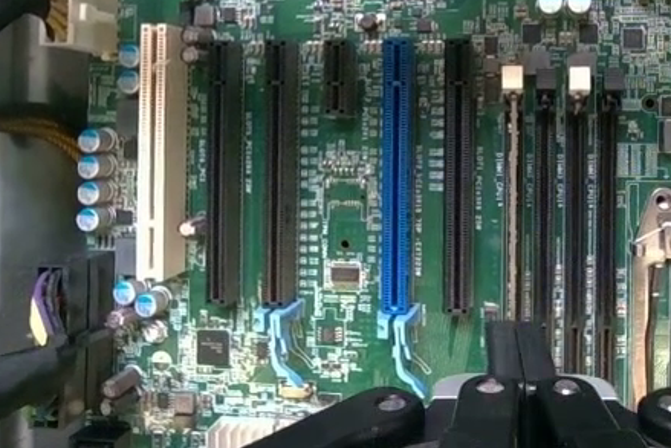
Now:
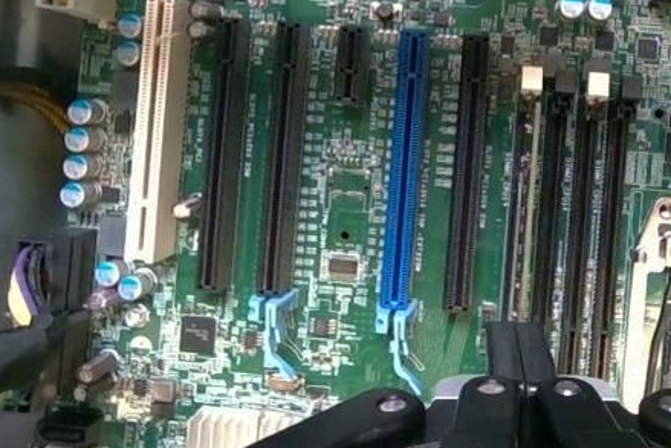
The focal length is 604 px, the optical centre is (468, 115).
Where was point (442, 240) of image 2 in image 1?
[439, 244]
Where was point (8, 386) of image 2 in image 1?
[24, 403]
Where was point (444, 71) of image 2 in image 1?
[430, 76]
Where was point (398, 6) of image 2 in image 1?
[381, 16]
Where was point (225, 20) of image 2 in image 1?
[215, 43]
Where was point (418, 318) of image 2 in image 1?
[421, 322]
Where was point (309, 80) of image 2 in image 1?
[301, 95]
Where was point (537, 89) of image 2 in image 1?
[518, 87]
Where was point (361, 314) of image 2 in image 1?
[366, 320]
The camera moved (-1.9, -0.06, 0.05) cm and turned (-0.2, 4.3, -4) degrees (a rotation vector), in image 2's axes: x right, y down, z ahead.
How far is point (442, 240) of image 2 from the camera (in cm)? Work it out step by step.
Match in image 1: (439, 244)
Lens distortion: small
Corrected for the turn = (439, 244) rotated by (0.2, -4.3, 4) degrees = (384, 239)
Disparity in x = 384 − 442 = -58 px
Pixels from centre = 384 − 468 = -84 px
Depth = (focal length × move right − pixels from centre × move ahead) / disparity = (604 × (-1.9) − (-84) × 0.05) / (-58) = (-1147.6 − (-4.2)) / (-58) = -1143.4 / (-58) = 19.7 cm
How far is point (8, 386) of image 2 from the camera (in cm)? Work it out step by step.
Match in image 1: (24, 403)
Lens distortion: small
Corrected for the turn = (24, 403) rotated by (0.2, -4.3, 4) degrees = (-70, 383)
Disparity in x = -70 − 8 = -78 px
Pixels from centre = -70 − 468 = -538 px
Depth = (focal length × move right − pixels from centre × move ahead) / disparity = (604 × (-1.9) − (-538) × 0.05) / (-78) = (-1147.6 − (-26.9)) / (-78) = -1120.7 / (-78) = 14.4 cm
